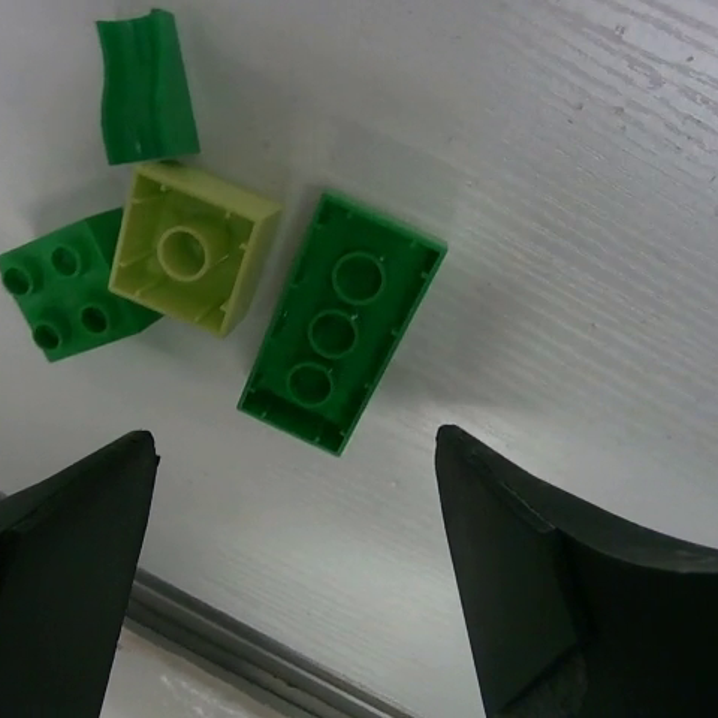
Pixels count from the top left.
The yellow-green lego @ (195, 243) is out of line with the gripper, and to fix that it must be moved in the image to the right.
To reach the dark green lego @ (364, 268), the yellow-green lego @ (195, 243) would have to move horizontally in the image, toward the right.
